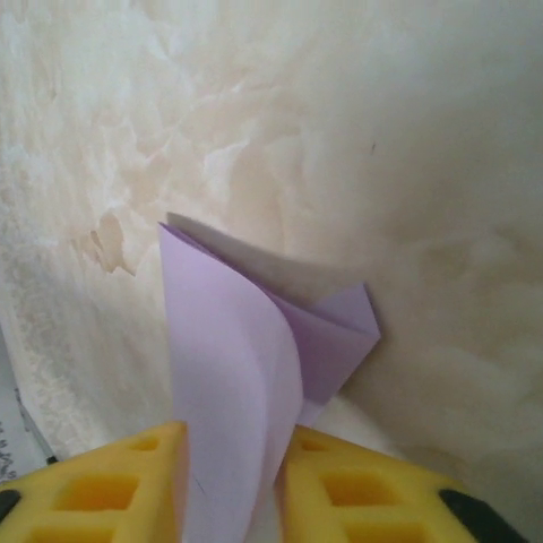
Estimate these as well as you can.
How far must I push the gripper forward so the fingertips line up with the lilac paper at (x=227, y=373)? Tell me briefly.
The lilac paper at (x=227, y=373): 37 mm.
